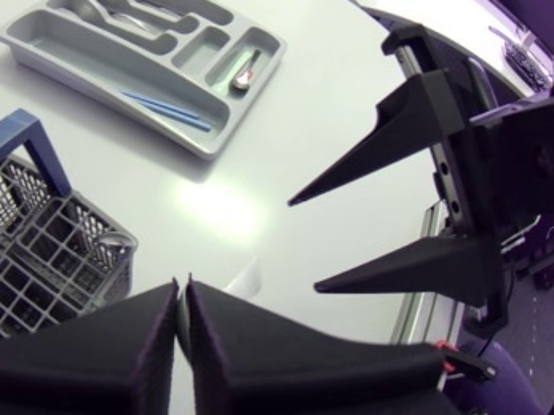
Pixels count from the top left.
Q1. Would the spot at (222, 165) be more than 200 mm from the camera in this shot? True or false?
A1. true

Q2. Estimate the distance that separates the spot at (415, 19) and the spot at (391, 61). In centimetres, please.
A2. Roughly 36.3 cm in a straight line.

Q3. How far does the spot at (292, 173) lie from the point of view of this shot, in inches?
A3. Maybe 18.3 in.

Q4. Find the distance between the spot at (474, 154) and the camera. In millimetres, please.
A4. 151 mm.

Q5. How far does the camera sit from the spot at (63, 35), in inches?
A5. 16.4 in from the camera.

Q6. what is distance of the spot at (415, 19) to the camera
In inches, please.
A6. 36.4 in.

